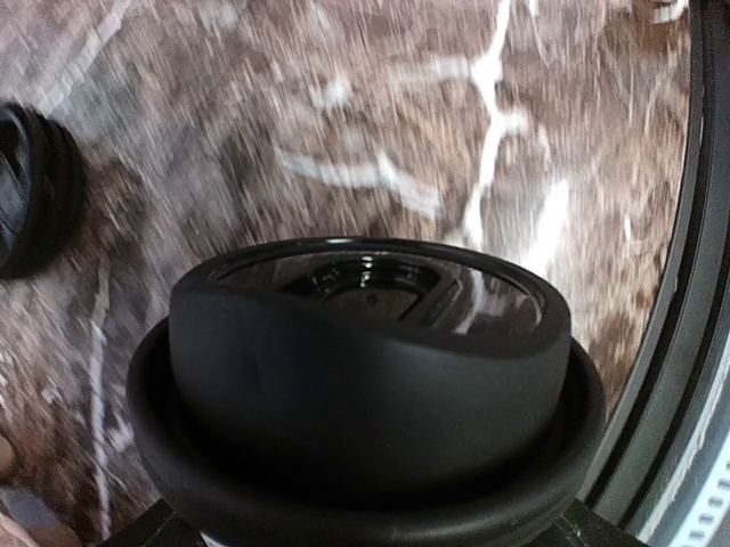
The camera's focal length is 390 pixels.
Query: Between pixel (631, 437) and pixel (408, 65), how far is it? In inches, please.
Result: Roughly 7.7 inches in a straight line.
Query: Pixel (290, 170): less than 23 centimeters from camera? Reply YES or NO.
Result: YES.
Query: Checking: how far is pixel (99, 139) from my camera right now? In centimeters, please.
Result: Pixel (99, 139) sits about 16.6 centimeters away.
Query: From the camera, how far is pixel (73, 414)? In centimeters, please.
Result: Maybe 16.0 centimeters.
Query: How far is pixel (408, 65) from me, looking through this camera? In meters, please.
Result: That's 0.155 meters.
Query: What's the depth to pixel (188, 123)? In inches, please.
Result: Looks like 6.4 inches.
